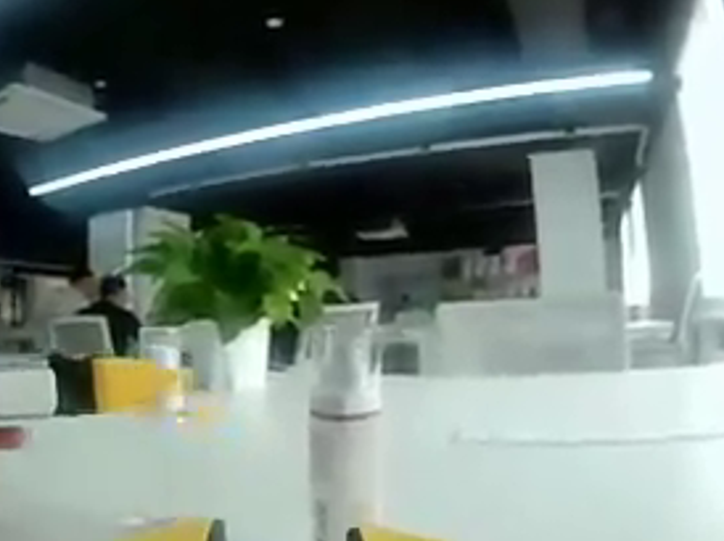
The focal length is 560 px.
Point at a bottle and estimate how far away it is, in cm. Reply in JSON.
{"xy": [344, 428], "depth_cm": 24.6}
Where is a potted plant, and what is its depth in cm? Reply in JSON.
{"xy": [239, 275], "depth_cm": 93.9}
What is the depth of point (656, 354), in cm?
230.1
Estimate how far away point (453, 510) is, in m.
0.33
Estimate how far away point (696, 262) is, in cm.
325.5
